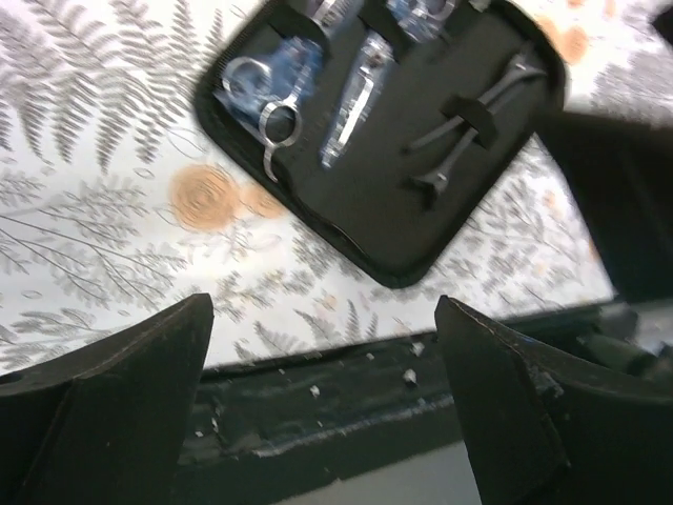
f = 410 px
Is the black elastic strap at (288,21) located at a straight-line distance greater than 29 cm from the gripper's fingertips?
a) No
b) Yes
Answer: a
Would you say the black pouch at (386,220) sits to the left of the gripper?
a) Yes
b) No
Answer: b
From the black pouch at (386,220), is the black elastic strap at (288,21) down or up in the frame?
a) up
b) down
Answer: a
